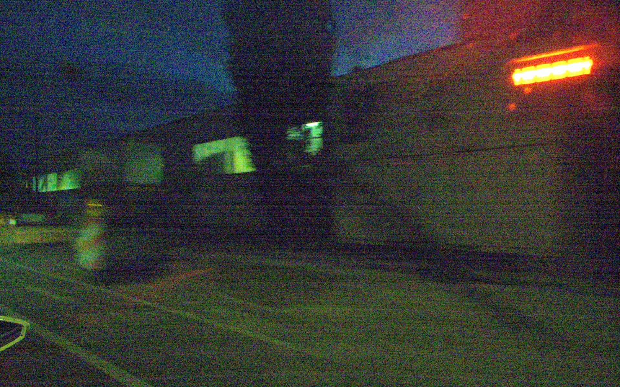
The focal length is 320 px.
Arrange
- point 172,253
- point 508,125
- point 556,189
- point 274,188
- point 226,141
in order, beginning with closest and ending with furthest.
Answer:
point 556,189 → point 508,125 → point 172,253 → point 274,188 → point 226,141

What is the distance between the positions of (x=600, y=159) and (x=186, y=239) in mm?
14405

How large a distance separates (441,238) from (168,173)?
22393mm

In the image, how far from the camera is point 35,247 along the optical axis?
11.6 m

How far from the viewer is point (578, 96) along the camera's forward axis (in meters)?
3.33

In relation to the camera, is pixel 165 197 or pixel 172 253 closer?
pixel 172 253

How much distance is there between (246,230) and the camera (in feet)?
57.5

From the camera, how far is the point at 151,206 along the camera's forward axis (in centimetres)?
2127

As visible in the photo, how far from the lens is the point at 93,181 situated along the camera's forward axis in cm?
2204

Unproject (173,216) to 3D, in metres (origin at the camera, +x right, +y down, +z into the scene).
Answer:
(-9.53, 1.15, 22.00)

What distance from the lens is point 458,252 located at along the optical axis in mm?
8597

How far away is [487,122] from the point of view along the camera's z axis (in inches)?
324

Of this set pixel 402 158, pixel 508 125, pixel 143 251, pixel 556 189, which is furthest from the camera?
pixel 402 158

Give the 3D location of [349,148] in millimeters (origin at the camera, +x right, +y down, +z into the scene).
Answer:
(1289, -1589, 10379)

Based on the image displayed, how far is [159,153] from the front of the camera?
2165 centimetres

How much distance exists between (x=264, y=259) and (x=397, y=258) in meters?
3.71

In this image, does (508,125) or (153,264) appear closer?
(508,125)

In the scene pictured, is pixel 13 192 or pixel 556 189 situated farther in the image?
pixel 13 192

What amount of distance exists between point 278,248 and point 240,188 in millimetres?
10323

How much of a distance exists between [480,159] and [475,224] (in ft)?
5.39

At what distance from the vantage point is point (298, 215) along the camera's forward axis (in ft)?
58.0

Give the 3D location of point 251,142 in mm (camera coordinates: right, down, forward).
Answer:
(-3090, -2853, 16467)

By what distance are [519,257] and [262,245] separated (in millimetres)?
7837
